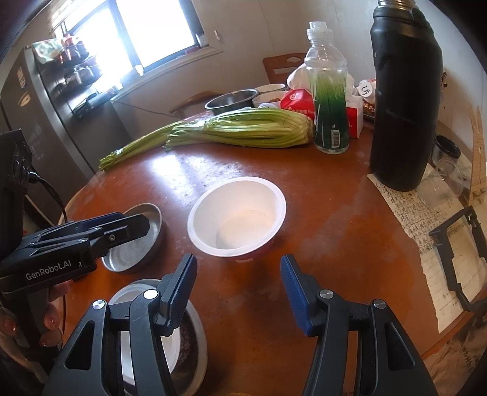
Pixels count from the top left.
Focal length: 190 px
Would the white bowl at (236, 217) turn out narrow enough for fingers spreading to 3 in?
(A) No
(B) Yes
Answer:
A
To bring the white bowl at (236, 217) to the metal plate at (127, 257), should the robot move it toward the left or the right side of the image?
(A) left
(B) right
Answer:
A
